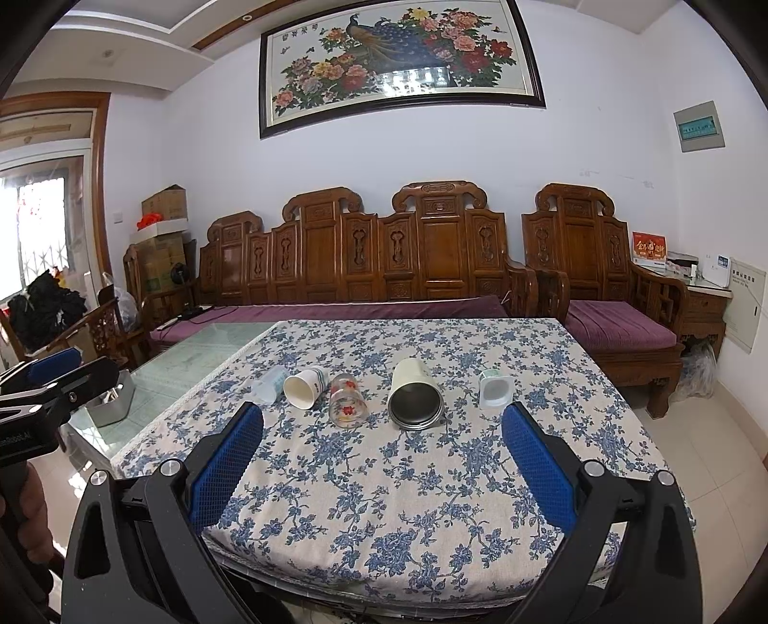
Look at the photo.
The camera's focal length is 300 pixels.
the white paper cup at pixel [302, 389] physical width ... 6.2 cm
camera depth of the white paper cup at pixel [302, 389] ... 53.8 cm
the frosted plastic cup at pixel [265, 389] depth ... 56.4 cm
